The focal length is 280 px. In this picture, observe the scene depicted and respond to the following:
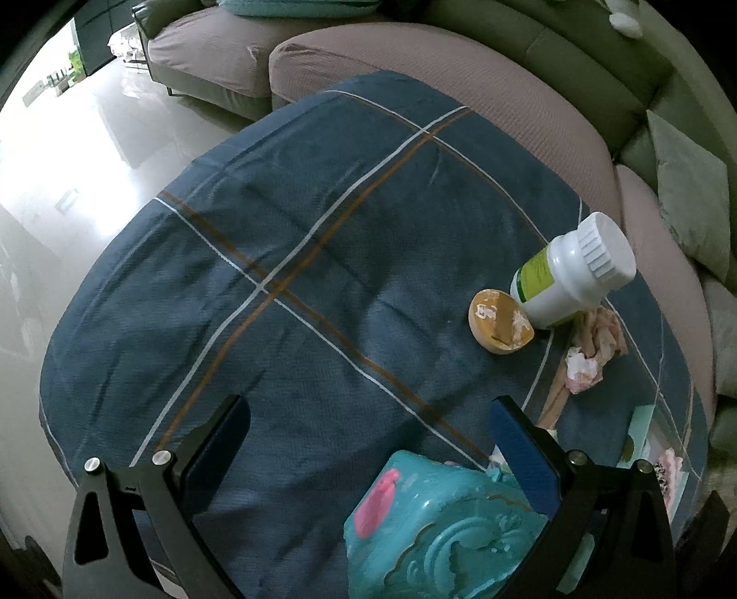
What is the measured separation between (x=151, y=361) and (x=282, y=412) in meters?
0.090

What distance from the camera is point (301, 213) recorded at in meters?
0.180

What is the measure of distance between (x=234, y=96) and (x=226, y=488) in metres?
0.832

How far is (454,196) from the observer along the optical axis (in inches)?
8.39

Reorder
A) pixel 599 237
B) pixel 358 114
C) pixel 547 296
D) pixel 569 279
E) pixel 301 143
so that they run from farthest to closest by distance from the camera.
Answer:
pixel 358 114 → pixel 301 143 → pixel 547 296 → pixel 569 279 → pixel 599 237

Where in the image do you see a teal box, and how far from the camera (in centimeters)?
(442,530), 7.9 centimeters

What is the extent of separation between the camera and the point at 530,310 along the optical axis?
19.0 centimetres

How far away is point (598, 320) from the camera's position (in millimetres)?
182

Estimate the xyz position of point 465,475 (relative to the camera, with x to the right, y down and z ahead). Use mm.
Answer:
(38, 61, 92)

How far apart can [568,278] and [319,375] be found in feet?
0.554

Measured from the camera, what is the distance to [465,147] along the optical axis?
24.0cm

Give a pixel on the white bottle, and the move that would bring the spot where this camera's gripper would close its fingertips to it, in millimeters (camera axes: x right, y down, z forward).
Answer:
[574,272], offset (133, -63, 14)

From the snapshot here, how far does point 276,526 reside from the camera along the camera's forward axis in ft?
0.420

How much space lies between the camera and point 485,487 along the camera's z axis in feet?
0.287

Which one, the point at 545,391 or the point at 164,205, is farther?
the point at 545,391

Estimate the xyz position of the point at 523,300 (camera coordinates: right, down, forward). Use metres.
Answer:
(0.120, -0.013, 0.193)

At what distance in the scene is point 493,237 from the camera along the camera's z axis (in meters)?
0.213

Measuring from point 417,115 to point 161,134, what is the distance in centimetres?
115.1

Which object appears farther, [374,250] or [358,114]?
[358,114]
